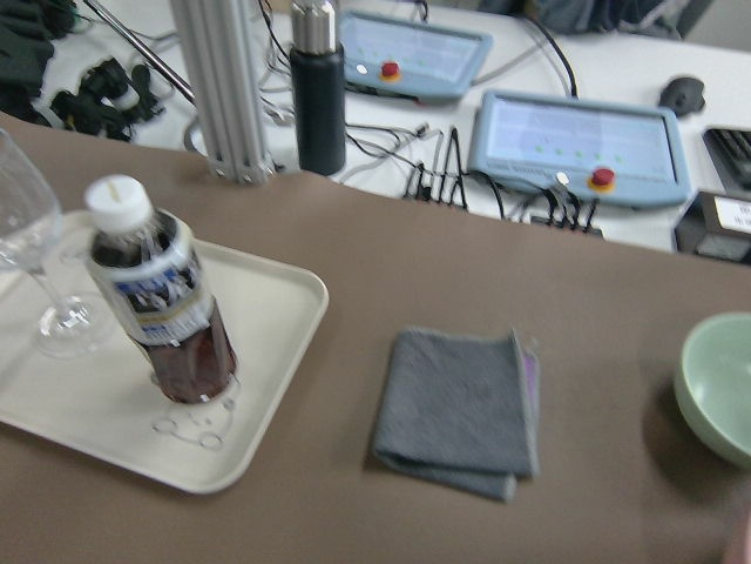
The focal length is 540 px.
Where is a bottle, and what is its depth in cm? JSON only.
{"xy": [144, 267], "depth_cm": 32.9}
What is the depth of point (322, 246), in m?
0.610
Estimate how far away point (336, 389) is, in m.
0.490
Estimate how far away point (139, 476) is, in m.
0.430
